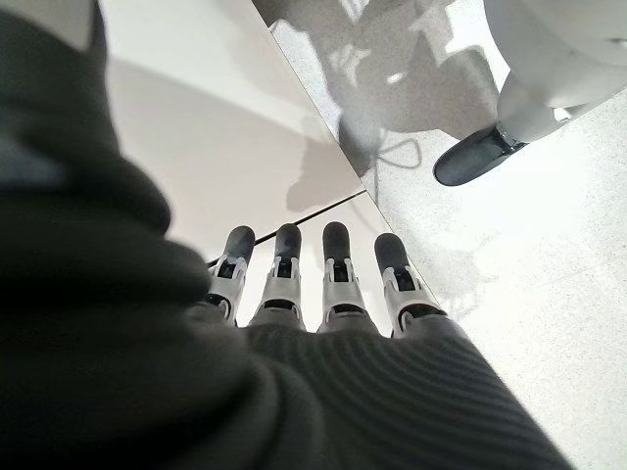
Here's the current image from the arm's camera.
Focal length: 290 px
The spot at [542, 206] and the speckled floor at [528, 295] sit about one hundred fifty-four millimetres from each other.
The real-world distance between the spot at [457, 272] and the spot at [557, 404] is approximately two hundred ninety-one millimetres.
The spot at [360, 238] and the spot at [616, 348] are four hundred eighty-four millimetres apart.
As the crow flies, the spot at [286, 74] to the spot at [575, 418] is seven hundred eighty millimetres.
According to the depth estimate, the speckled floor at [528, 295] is five hundred one millimetres from the camera.
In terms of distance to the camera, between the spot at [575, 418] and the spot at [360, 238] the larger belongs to the spot at [575, 418].
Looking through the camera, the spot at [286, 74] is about four hundred sixty-seven millimetres away.
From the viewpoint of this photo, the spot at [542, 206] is four hundred sixty-eight millimetres away.
